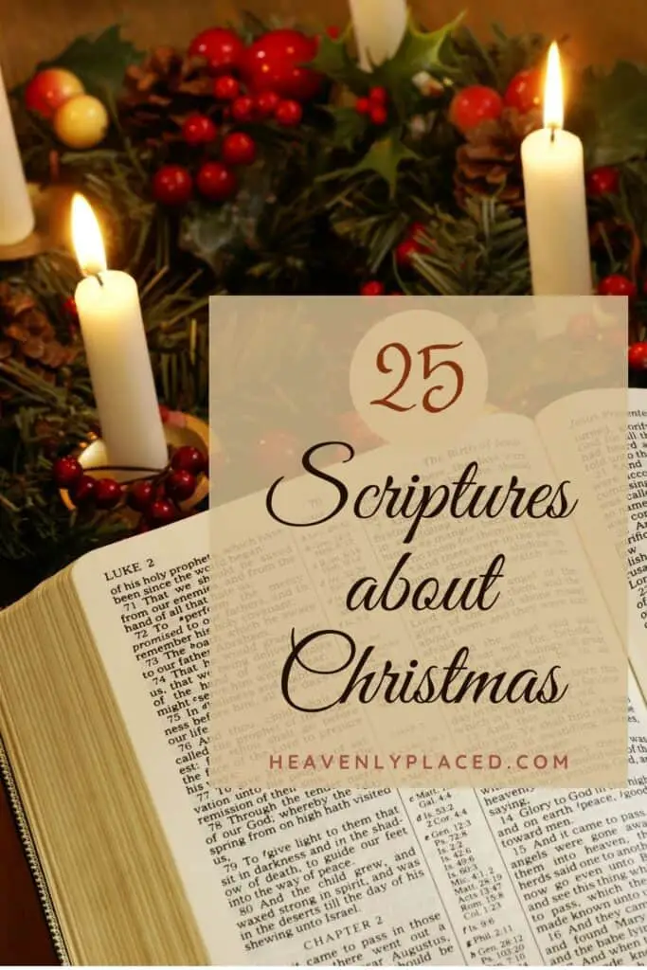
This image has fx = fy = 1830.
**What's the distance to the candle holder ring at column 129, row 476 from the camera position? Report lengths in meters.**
About 0.650 m.

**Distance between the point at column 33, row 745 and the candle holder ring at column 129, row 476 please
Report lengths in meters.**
That's roughly 0.118 m.

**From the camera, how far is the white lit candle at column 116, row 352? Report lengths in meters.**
Approximately 0.633 m.

